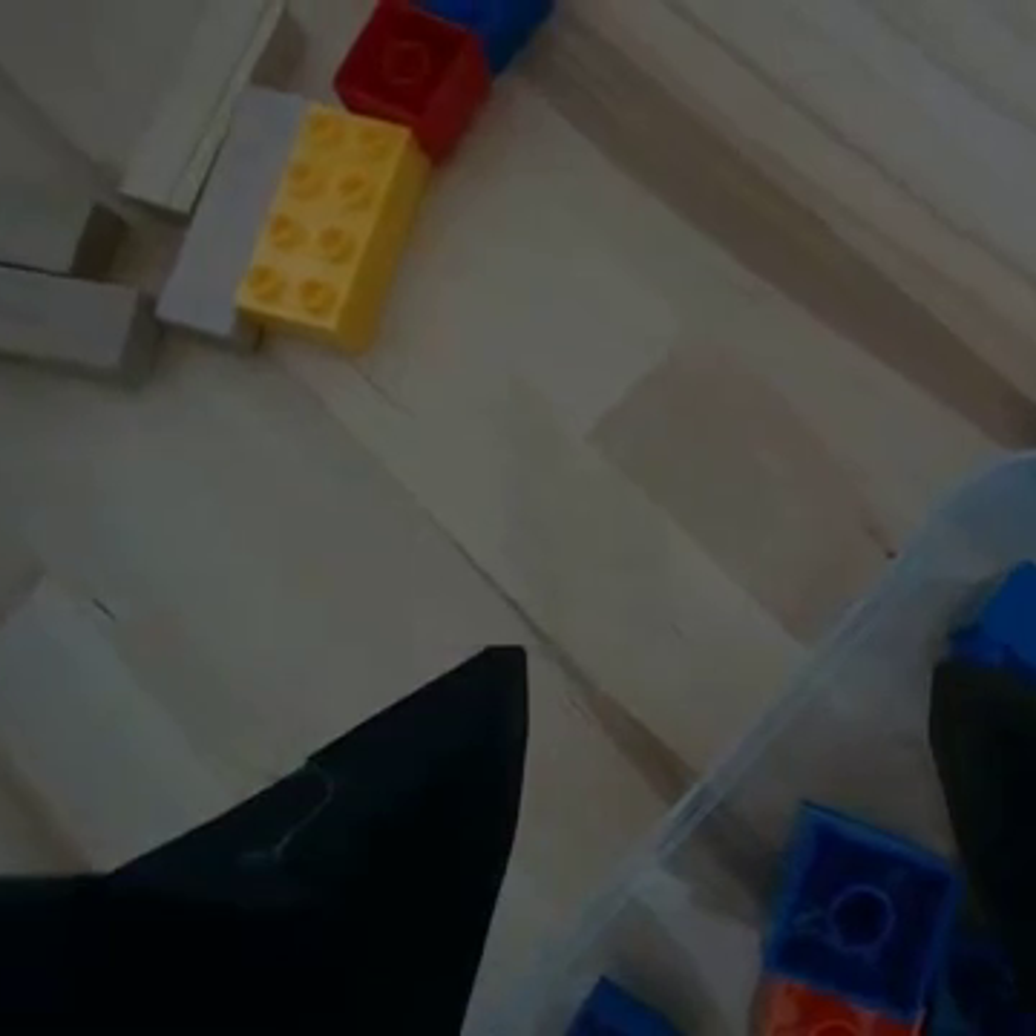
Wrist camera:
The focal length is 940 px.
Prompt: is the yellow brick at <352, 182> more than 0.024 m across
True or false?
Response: True

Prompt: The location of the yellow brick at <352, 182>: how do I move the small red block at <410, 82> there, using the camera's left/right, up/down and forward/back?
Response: 0.016 m left; 0.029 m down; 0.002 m back

